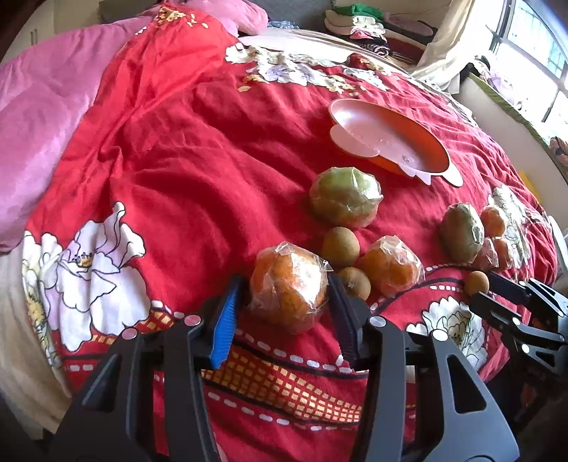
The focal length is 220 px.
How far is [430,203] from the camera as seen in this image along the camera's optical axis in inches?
7.01

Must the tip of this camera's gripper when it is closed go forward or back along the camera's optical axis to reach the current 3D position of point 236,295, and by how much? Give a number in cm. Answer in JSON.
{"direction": "back", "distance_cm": 3.4}

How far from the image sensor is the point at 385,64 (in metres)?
0.679

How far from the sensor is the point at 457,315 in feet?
0.386

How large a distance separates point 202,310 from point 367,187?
4.71 inches

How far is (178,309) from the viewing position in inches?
4.05

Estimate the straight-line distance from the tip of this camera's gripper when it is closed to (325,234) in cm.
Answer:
4.2

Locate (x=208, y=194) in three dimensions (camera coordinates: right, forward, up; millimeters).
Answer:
(-49, 135, 21)

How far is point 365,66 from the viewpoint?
1.348 feet

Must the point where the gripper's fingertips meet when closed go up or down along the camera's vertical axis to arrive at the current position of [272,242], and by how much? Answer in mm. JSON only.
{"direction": "up", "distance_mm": 26}

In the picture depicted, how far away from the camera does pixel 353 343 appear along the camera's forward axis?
0.220 ft

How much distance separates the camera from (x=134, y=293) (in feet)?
0.312

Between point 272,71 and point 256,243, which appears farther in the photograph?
point 272,71

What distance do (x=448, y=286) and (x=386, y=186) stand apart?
3.99 inches

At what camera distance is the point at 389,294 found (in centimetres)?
12.0

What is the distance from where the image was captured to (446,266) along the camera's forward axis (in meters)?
0.145

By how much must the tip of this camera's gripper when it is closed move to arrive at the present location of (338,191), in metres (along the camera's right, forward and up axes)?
(0.034, 0.003, 0.057)

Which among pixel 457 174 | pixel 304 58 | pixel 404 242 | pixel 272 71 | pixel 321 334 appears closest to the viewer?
pixel 321 334

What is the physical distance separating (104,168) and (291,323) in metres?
0.215

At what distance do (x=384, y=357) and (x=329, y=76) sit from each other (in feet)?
1.390

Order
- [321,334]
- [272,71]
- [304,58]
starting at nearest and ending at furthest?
1. [321,334]
2. [272,71]
3. [304,58]

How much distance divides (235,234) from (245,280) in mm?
29

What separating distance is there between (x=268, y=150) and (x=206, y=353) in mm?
164

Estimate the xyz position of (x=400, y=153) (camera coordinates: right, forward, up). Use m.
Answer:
(0.135, 0.217, 0.085)

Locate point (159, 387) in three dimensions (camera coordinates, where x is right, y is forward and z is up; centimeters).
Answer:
(-6.1, 7.3, -7.9)

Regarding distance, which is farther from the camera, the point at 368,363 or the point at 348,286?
the point at 348,286

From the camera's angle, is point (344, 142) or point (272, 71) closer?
point (344, 142)
